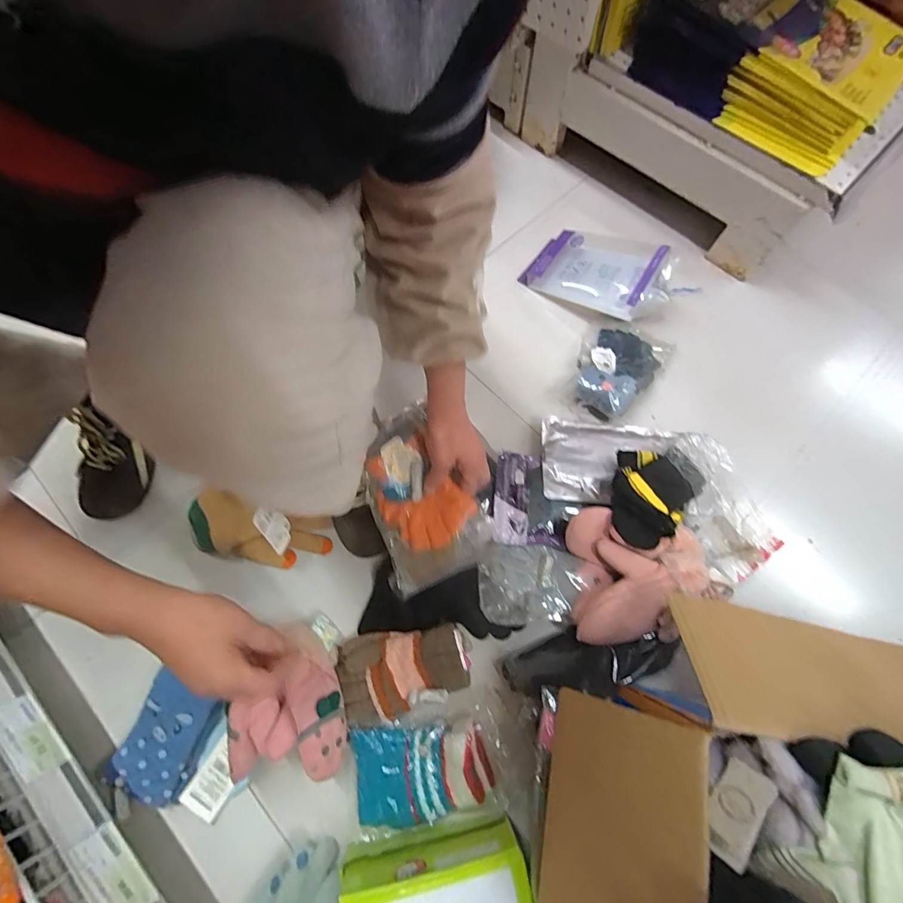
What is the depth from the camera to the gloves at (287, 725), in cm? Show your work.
Edges: (311, 658), (311, 779)
Actual size parallel to the image plane ~ 14.2 cm
Apparent size = 779 - 658 = 121 px
Focal length ~ 430 px
Distance = focal length * actual size / apparent size = 430 * 14.2 / 121 = 50.5 cm
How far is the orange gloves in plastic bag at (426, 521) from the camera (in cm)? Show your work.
Edges: (382, 424), (455, 574)
Actual size parallel to the image plane ~ 20.2 cm
Apparent size = sqrt((455 - 382)**2 + (574 - 424)**2) = 167 px
Distance = focal length * actual size / apparent size = 430 * 20.2 / 167 = 52.0 cm
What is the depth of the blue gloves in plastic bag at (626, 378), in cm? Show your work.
Edges: (640, 334), (589, 412)
Actual size parallel to the image plane ~ 14.9 cm
Apparent size = sqrt((640 - 589)**2 + (412 - 334)**2) = 93 px
Distance = focal length * actual size / apparent size = 430 * 14.9 / 93 = 68.9 cm
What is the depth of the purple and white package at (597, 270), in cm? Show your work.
Edges: (528, 264), (698, 291)
Actual size parallel to the image plane ~ 28.5 cm
Apparent size = sqrt((698 - 528)**2 + (291 - 264)**2) = 172 px
Distance = focal length * actual size / apparent size = 430 * 28.5 / 172 = 71.2 cm
